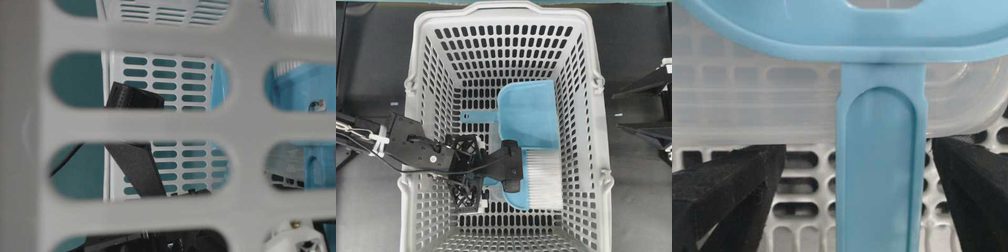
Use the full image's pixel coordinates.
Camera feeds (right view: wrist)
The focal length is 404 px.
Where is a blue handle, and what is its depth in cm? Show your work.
Position in the image: (881, 194)
Edge pixels: (836, 164), (923, 165)
Size in the image = √((923 - 836)² + (165 - 164)²) = 87 px
Physical size ≈ 2.4 cm
Depth = focal length · physical size / size in the image = 404 · 2.4 / 87 = 11.1 cm
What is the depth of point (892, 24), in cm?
10.7
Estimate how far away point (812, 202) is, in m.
0.212
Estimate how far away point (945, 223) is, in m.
0.218
